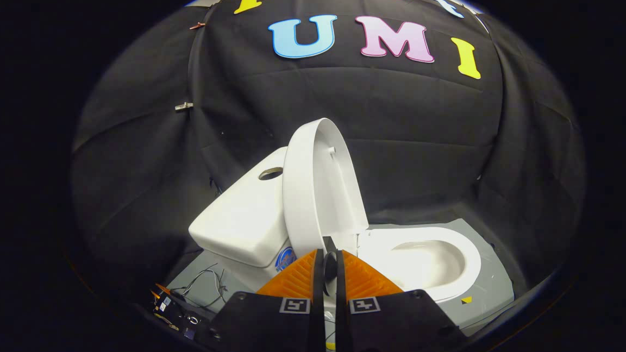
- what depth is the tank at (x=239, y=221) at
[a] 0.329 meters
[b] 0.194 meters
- [b]
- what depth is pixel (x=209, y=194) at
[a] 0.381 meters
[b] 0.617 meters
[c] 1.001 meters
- [c]
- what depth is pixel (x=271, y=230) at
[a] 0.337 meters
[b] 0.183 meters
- [b]
